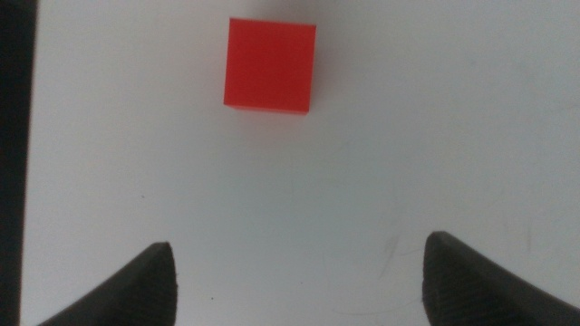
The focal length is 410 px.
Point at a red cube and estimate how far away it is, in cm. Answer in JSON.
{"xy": [270, 62], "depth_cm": 22.7}
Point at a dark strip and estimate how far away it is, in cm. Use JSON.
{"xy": [14, 163], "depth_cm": 28.4}
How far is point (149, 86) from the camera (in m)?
0.281
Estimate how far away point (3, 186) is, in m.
0.285
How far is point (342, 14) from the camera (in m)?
0.286
